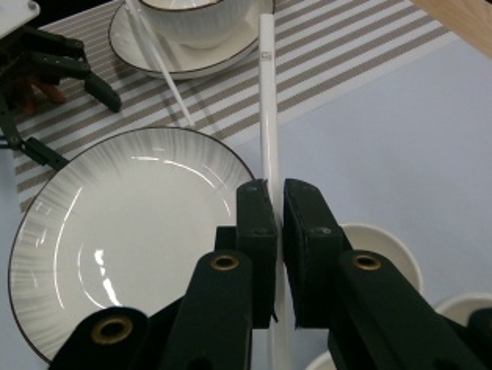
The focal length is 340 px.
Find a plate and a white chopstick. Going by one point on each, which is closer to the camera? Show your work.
Plate: pixel (124, 215), depth: about 27.4 cm
White chopstick: pixel (135, 24), depth: about 38.7 cm
Depths: 27.4 < 38.7
Closer to the camera: plate
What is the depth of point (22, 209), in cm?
30.4
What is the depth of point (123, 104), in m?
0.353
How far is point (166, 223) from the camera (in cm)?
26.7
